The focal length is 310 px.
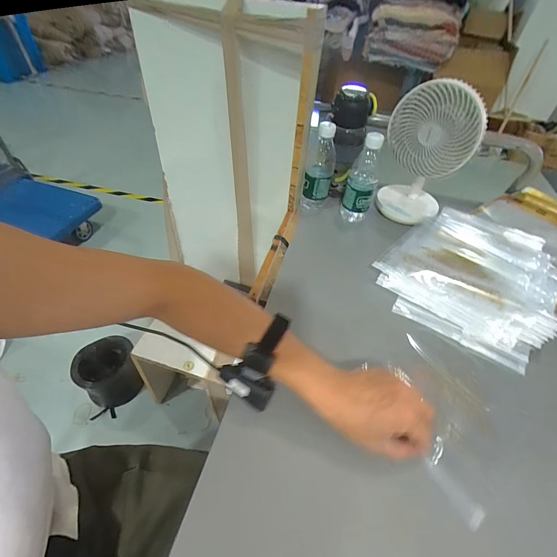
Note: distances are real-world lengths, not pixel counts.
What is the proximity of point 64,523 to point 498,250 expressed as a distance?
75.9cm

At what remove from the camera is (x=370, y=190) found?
610mm

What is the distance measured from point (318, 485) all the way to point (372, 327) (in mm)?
232

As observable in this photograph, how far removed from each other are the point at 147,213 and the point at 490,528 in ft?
6.175

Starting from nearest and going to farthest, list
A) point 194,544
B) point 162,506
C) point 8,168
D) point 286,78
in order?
point 194,544
point 162,506
point 286,78
point 8,168

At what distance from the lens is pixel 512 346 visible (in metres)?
0.458

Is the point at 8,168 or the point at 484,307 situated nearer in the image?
the point at 484,307

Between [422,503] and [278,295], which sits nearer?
[422,503]

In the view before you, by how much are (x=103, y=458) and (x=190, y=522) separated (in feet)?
0.663

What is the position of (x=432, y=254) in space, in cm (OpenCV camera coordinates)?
(27.8, -4.2, 55.3)

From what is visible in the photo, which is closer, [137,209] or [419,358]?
[419,358]

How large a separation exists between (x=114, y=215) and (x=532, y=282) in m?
1.945

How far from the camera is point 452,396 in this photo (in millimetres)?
414

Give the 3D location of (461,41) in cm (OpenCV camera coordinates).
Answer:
(126.7, -163.8, 212.7)

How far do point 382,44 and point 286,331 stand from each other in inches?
106.66

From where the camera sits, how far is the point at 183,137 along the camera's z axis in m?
0.867

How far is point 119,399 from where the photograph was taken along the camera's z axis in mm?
1024

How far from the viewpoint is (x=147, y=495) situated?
17.09 inches

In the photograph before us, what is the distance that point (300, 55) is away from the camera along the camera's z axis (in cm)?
51.4

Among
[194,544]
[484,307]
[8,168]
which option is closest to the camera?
[194,544]

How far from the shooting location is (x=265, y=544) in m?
0.351

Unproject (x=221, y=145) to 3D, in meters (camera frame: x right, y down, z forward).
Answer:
(-0.146, -0.342, 0.790)

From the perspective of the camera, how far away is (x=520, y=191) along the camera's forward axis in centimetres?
74.8
